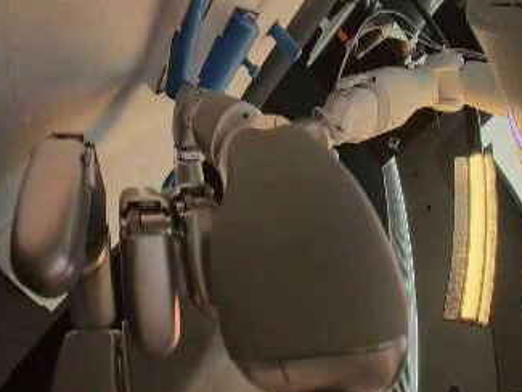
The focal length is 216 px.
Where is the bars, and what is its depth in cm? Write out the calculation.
Location: (214, 47)
Edges: (214, 43), (246, 59)
Size in the image = sqrt((246 - 214)^2 + (59 - 43)^2) = 36 px
Actual size: about 2.4 cm
Distance = focal length * actual size / size in the image = 216 * 2.4 / 36 = 14.4 cm
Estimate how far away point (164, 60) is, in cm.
11.5
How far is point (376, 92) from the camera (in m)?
0.397
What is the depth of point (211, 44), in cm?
13.2
